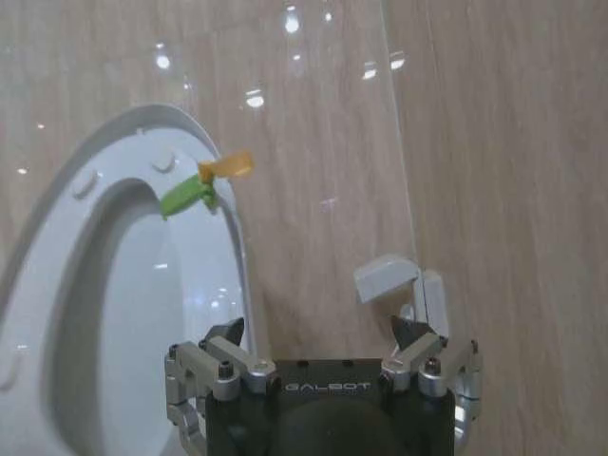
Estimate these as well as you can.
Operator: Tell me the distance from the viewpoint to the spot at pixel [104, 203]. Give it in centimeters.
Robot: 45.8
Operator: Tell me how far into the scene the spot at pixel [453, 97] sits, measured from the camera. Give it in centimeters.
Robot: 46.3
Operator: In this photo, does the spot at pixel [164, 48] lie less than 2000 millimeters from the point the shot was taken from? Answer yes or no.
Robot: Yes.
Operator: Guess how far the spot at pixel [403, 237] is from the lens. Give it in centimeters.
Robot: 68.7
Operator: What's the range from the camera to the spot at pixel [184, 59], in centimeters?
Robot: 76.8
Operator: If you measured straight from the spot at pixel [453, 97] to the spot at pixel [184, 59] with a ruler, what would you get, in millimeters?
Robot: 634
